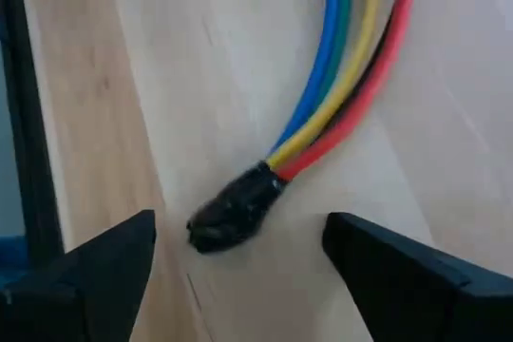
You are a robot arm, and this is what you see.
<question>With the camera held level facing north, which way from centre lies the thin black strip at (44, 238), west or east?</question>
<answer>west</answer>
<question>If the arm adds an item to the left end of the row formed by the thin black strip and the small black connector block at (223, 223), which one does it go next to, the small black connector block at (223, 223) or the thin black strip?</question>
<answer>the thin black strip</answer>
